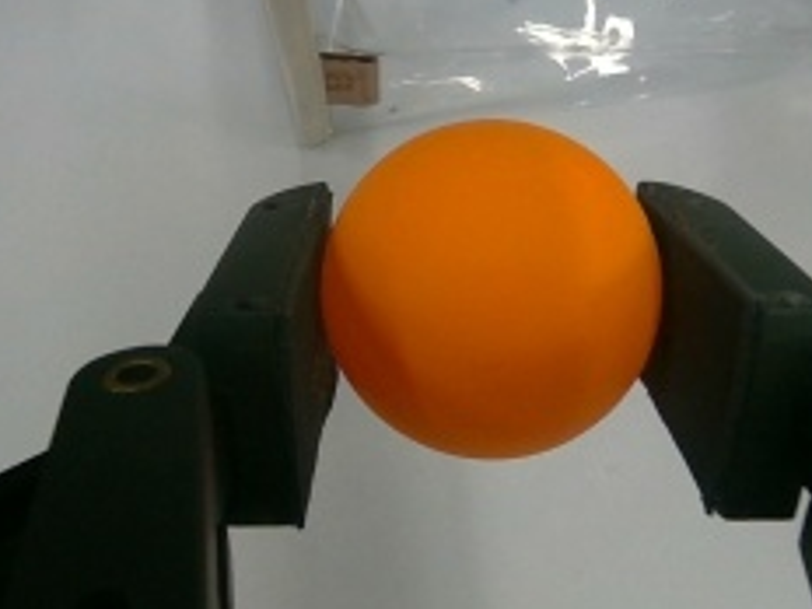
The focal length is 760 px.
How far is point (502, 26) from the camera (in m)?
0.282
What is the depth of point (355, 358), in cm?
9.4
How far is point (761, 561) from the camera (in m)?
0.256
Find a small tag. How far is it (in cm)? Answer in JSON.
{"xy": [351, 68], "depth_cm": 23.0}
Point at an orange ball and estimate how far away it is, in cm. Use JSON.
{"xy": [488, 264], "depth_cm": 8.8}
